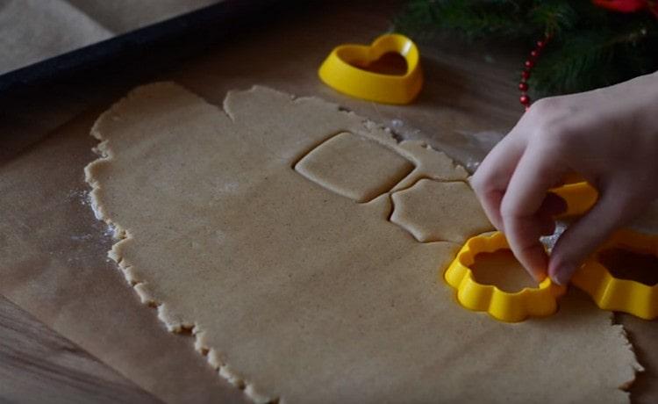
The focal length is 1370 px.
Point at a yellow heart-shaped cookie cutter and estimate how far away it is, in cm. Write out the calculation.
Pixel: (371, 81)
Endpoints: (319, 68), (421, 72)
Size in the image = √((421 − 319)² + (72 − 68)²) = 102 px
True size ≈ 6.2 cm
Depth = focal length × true size ÷ size in the image = 1370 × 6.2 ÷ 102 = 83.3 cm
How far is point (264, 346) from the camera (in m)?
0.653
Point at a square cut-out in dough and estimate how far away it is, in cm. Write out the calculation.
Pixel: (354, 167)
Endpoints: (297, 162), (411, 171)
Size in the image = √((411 − 297)² + (171 − 162)²) = 114 px
True size ≈ 6.4 cm
Depth = focal length × true size ÷ size in the image = 1370 × 6.4 ÷ 114 = 76.9 cm
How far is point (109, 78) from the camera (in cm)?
83.4
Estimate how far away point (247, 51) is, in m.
0.888
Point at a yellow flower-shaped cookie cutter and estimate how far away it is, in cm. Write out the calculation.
Pixel: (495, 294)
Endpoints: (453, 262), (551, 313)
Size in the image = √((551 − 453)² + (313 − 262)²) = 110 px
True size ≈ 5.5 cm
Depth = focal length × true size ÷ size in the image = 1370 × 5.5 ÷ 110 = 68.5 cm
